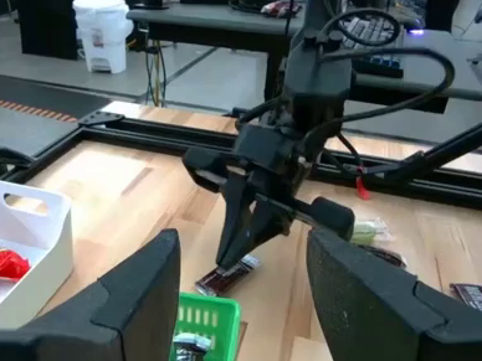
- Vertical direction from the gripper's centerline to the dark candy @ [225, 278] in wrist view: down
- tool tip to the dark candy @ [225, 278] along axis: 10.4 inches
